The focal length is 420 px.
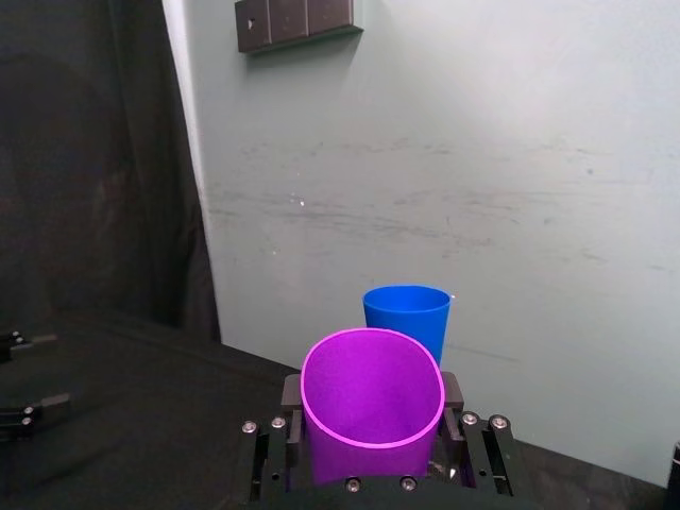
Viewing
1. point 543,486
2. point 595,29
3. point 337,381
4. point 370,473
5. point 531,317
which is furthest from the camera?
point 531,317

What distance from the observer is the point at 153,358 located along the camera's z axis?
60.4 cm

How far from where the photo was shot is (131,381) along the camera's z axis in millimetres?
539

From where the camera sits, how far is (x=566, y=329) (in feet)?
2.02

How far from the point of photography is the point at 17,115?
72.1 cm

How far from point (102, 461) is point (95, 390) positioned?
15.1cm

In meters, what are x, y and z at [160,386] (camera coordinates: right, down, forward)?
(-0.226, 0.166, 0.528)

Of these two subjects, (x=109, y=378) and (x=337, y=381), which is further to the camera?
(x=109, y=378)

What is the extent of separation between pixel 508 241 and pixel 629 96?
23.8cm

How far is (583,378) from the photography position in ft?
2.02

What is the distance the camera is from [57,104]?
2.500 feet

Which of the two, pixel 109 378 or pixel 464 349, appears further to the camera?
pixel 464 349

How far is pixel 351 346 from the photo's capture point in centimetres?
17.0

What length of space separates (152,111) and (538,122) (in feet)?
2.51

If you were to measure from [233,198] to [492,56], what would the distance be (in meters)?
0.62

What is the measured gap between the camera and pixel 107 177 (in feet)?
2.75

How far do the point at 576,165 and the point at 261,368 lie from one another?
507mm

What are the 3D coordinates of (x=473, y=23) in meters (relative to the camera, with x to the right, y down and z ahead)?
(0.193, -0.335, 0.598)

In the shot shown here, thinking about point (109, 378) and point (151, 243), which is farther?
point (151, 243)

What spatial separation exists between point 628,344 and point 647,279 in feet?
0.32

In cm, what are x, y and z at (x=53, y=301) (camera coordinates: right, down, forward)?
(-54.3, 8.6, 78.8)

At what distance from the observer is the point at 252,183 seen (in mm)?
927

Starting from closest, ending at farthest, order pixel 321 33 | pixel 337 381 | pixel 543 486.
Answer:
pixel 337 381, pixel 543 486, pixel 321 33
